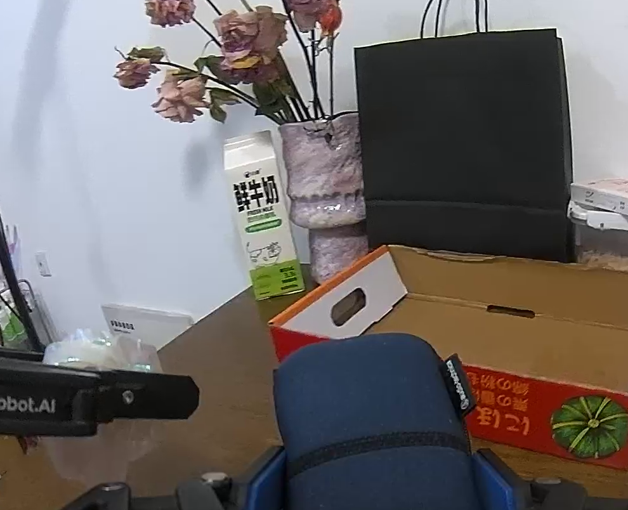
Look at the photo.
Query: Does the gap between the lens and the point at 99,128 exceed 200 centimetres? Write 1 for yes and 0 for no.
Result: 0
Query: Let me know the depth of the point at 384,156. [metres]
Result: 0.567
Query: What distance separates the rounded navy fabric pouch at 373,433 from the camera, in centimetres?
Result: 12.1
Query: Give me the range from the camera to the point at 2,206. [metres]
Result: 1.551
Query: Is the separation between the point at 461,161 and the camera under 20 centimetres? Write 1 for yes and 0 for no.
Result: 0
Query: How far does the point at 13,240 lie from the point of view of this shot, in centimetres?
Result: 158.2
